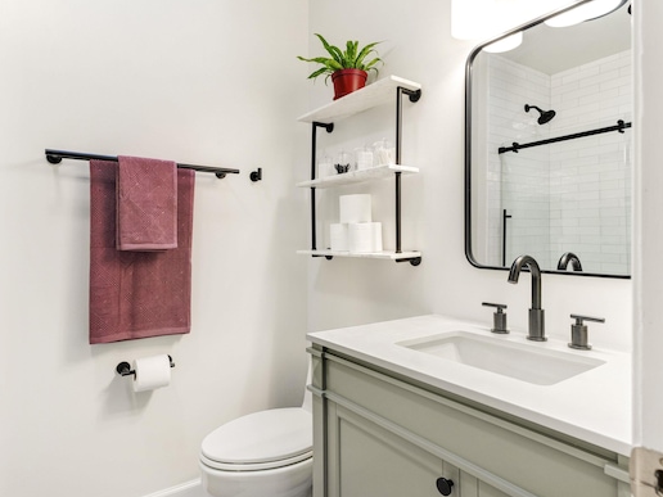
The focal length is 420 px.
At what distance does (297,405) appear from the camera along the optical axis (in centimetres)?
223

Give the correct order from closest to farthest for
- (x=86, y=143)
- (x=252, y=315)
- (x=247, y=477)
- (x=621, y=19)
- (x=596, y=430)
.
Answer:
(x=596, y=430) → (x=621, y=19) → (x=247, y=477) → (x=86, y=143) → (x=252, y=315)

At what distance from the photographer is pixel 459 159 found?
145 centimetres

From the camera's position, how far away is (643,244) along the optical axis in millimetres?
353

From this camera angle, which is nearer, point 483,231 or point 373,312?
point 483,231

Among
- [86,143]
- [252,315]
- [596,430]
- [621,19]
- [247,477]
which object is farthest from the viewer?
[252,315]

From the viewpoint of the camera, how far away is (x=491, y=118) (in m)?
1.36

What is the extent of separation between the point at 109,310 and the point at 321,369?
933 millimetres

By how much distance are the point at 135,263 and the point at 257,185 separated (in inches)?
27.3

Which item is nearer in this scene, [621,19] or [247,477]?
[621,19]

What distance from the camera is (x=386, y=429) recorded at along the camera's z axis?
1.01 m

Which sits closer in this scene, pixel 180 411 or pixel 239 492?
pixel 239 492

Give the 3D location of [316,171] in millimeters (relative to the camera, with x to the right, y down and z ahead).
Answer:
(-75, -386, 2074)

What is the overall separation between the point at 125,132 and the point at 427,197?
49.6 inches

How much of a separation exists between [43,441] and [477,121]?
6.42 ft

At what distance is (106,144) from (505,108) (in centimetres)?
151

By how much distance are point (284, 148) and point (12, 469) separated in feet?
5.71

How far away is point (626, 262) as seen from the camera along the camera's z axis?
1.05 metres

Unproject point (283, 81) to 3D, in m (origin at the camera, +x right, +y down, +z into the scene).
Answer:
(-0.25, -0.87, 2.15)

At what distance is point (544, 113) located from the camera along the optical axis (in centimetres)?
124

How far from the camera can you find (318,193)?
2123 millimetres

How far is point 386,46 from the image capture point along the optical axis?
1.74 meters

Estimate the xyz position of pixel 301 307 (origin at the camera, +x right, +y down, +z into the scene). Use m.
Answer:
(-0.16, 0.32, 2.22)
